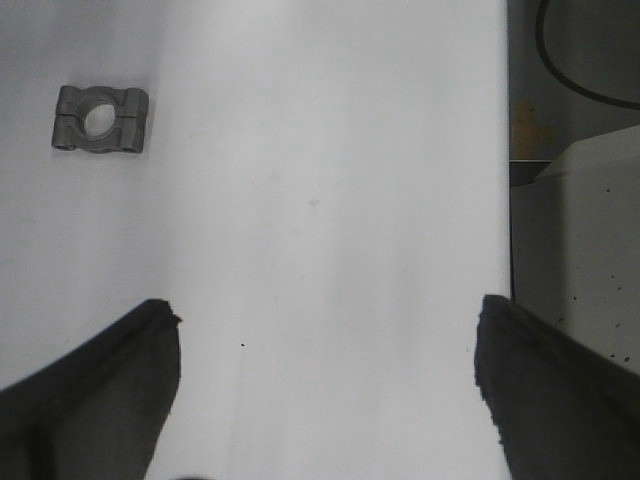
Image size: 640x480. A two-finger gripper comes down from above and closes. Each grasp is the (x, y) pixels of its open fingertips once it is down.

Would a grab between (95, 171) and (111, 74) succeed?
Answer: Yes

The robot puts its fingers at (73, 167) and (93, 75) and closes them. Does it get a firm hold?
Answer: Yes

